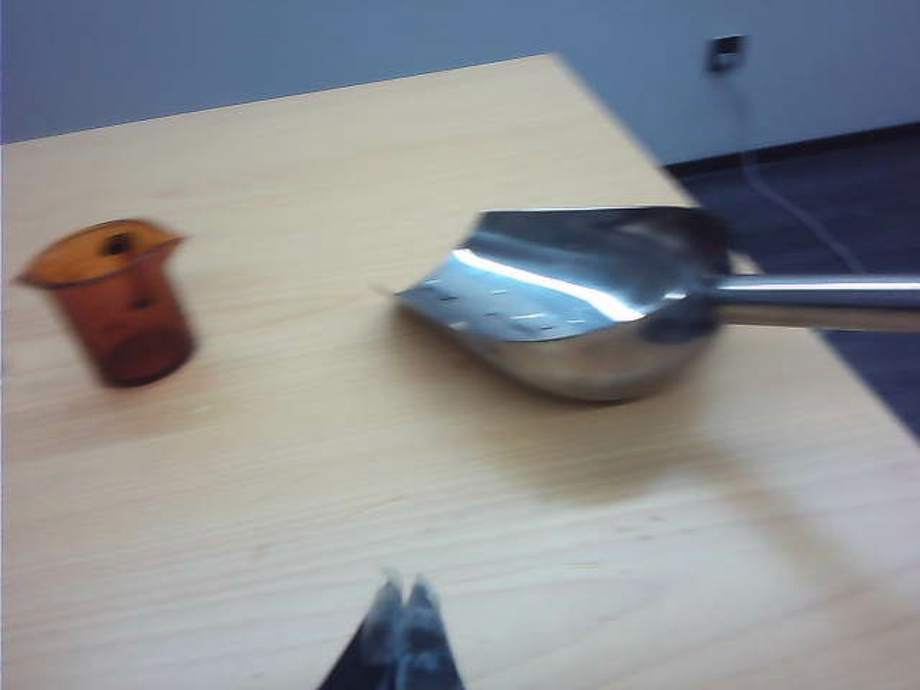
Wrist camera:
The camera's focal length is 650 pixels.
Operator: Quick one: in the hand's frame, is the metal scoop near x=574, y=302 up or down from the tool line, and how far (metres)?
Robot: 0.067 m down
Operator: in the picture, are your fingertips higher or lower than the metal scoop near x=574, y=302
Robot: lower
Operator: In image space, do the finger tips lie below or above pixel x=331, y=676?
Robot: above
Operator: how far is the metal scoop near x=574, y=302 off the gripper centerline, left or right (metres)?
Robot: 0.056 m to the right
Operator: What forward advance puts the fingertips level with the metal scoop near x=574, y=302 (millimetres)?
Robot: 218 mm
